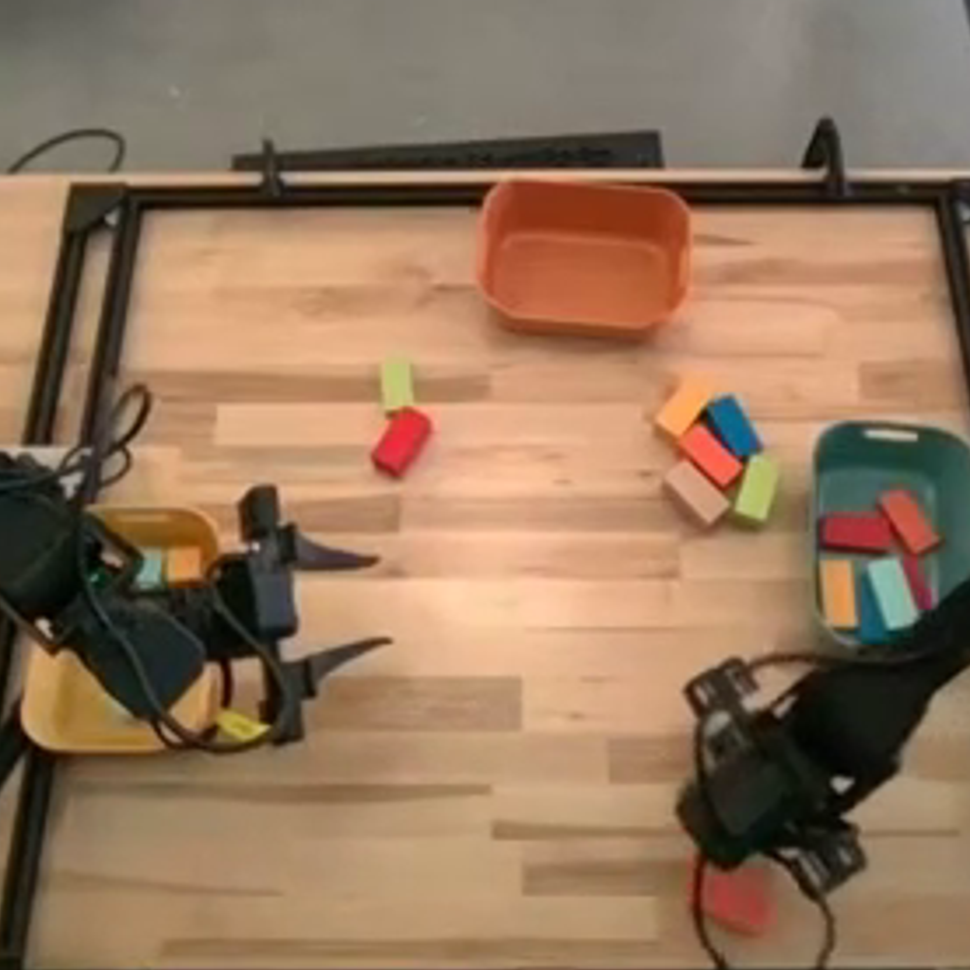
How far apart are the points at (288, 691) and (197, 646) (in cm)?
6.9
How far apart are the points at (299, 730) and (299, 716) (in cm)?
0.9
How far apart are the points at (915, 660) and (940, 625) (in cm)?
2.8
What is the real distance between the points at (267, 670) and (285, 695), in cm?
3.2
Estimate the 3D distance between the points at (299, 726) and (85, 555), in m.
0.184
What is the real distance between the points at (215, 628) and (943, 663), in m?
0.474
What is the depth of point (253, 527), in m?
0.799
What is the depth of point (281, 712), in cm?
76.1
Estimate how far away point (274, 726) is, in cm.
76.0
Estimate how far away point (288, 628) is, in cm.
73.5
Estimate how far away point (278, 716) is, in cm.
76.1
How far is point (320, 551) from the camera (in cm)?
82.2
